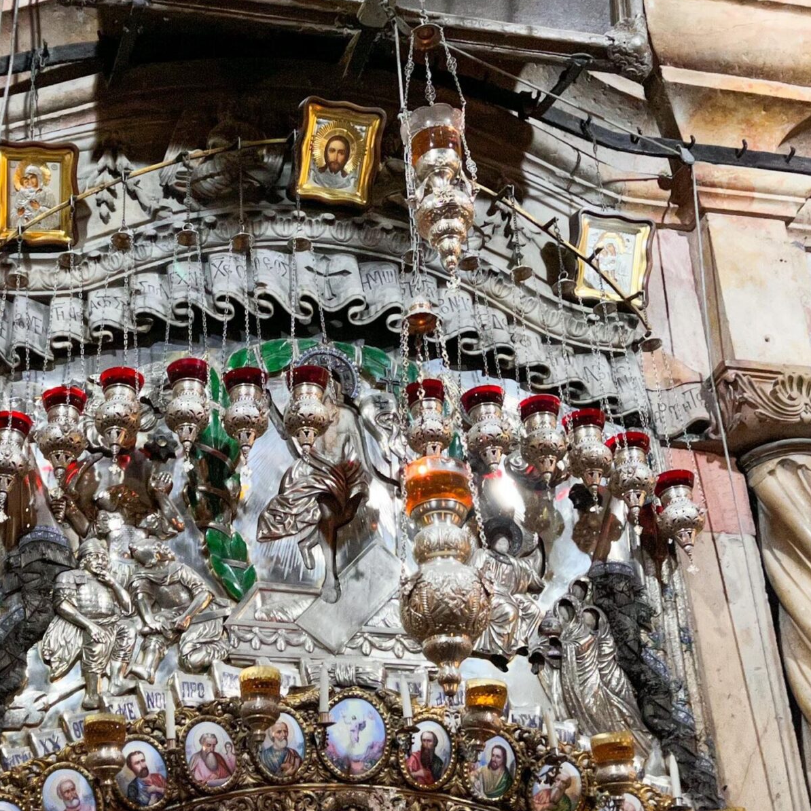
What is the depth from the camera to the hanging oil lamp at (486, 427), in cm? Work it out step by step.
Opposite edges: (479, 385), (493, 468)
Actual size across the line of sight ≈ 28.6 cm
Apparent size = √((493 - 479)² + (468 - 385)²) = 84 px
Focal length ≈ 1660 px
Distance = focal length × actual size / apparent size = 1660 × 28.6 / 84 = 565.2 cm
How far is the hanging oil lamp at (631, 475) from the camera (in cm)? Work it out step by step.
Opposite edges: (632, 429), (632, 511)
Actual size across the line of sight ≈ 28.8 cm
Apparent size = 511 - 429 = 82 px
Distance = focal length × actual size / apparent size = 1660 × 28.8 / 82 = 583.0 cm
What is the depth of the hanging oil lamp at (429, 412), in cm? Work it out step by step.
Opposite edges: (429, 377), (429, 455)
Actual size across the line of sight ≈ 23.9 cm
Apparent size = 455 - 377 = 78 px
Distance = focal length × actual size / apparent size = 1660 × 23.9 / 78 = 508.6 cm
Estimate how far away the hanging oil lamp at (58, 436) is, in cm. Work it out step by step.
Opposite edges: (59, 385), (63, 487)
Actual size across the line of sight ≈ 32.7 cm
Apparent size = √((63 - 59)² + (487 - 385)²) = 102 px
Distance = focal length × actual size / apparent size = 1660 × 32.7 / 102 = 532.2 cm
